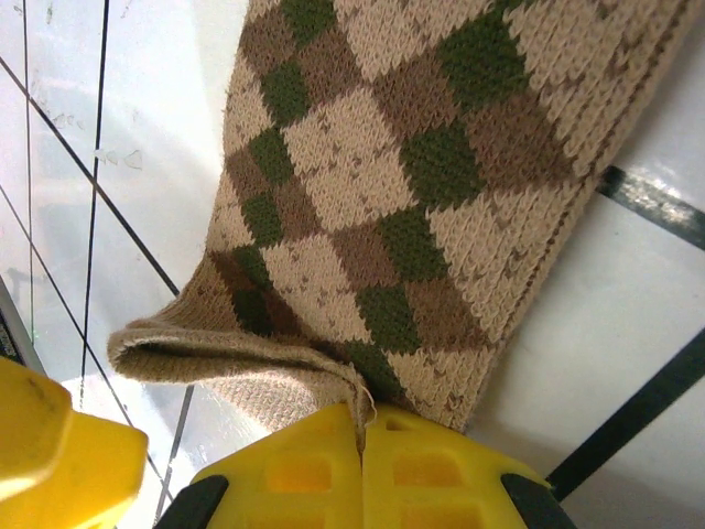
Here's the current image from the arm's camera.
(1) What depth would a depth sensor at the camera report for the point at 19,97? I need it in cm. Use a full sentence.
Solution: Along the camera's viewing axis, the point at 19,97 is 25.3 cm out.
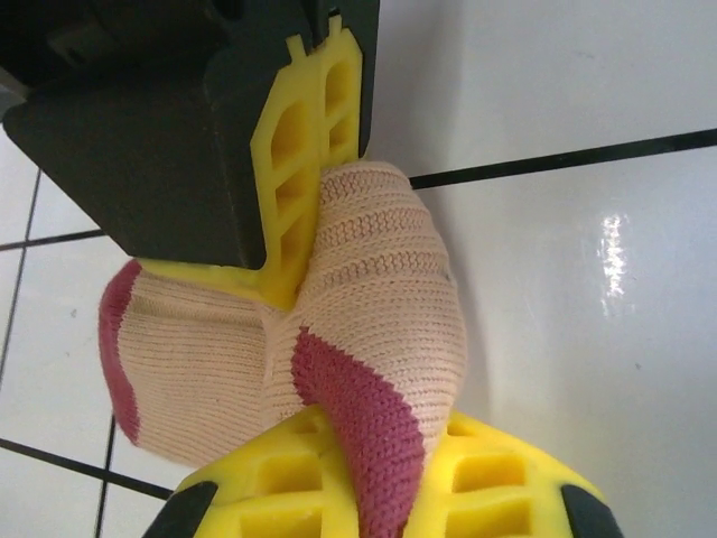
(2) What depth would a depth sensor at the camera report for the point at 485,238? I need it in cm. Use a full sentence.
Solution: Along the camera's viewing axis, the point at 485,238 is 11.3 cm out.
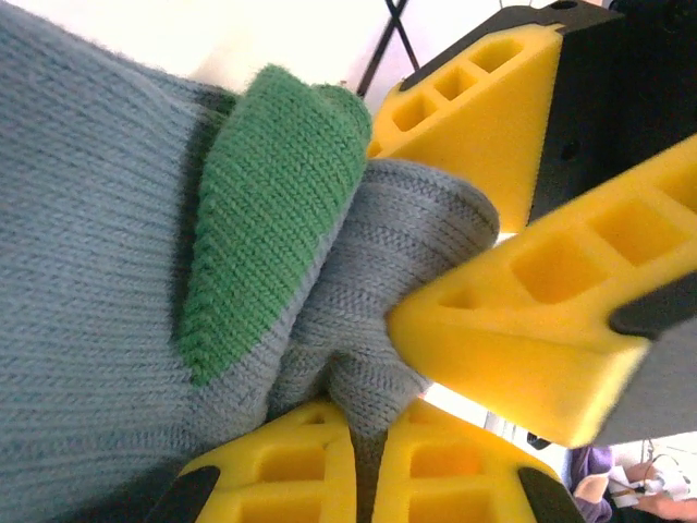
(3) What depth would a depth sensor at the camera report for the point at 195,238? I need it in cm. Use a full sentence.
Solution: Along the camera's viewing axis, the point at 195,238 is 7.0 cm out.
